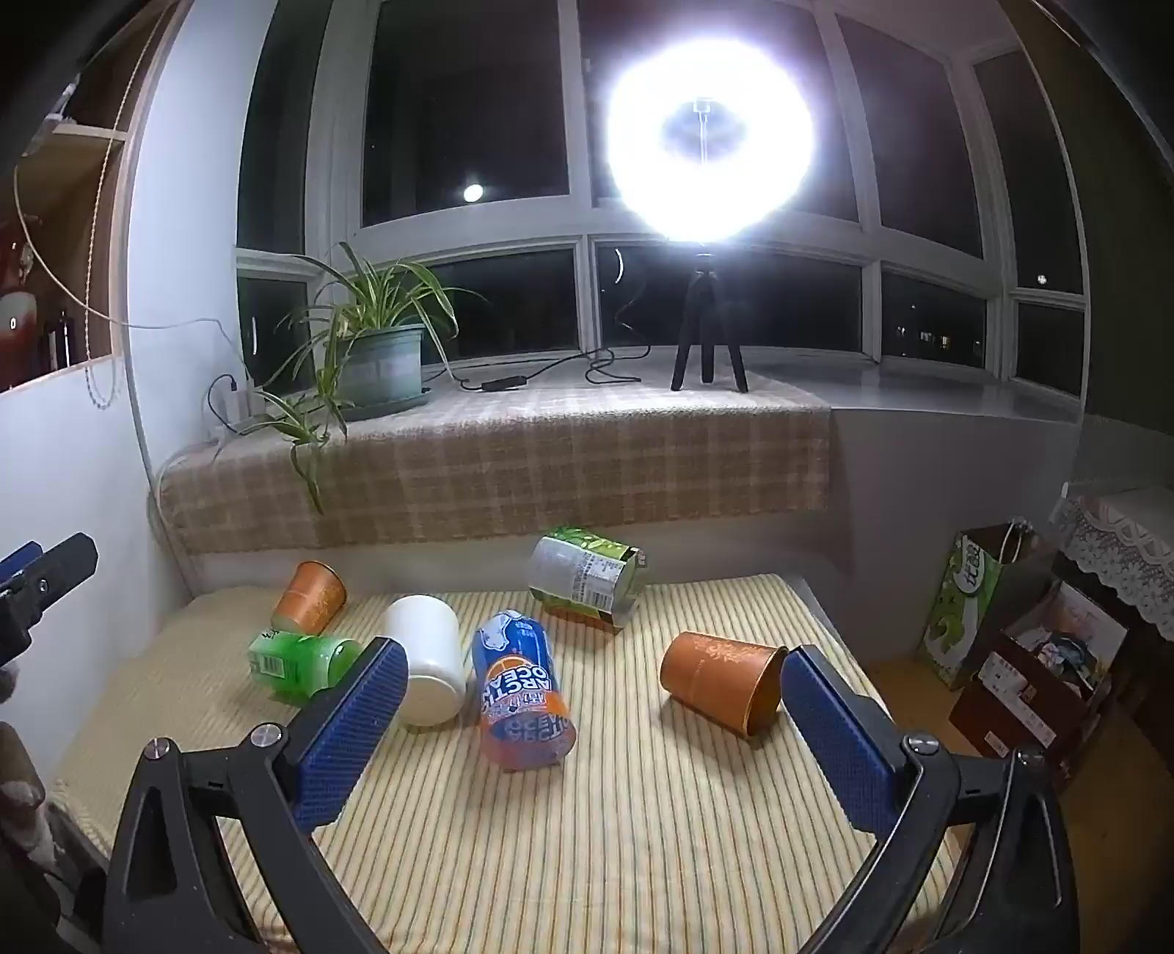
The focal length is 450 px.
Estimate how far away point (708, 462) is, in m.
0.478
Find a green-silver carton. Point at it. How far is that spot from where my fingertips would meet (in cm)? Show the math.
Where the fingertips would meet: pixel (593, 633), depth: about 12.9 cm
Green-silver carton: pixel (587, 577), depth: about 41.2 cm
Ahead = object depth - fingertip depth = 41.2 - 12.9 = 28.3 cm
Right of the fingertips: about -0.3 cm
Down from the fingertips: about 2.6 cm
Distance = sqrt(ahead^2 + right^2 + down^2) = sqrt(28.3^2 + (-0.3)^2 + 2.6^2) = 28.4 cm
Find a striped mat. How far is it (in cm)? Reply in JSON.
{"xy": [624, 821], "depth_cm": 24.3}
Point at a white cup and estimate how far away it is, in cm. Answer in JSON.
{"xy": [430, 657], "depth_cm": 31.1}
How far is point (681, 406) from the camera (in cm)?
46.3
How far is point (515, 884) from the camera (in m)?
0.200
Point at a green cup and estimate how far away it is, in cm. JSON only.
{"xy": [301, 664], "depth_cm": 30.8}
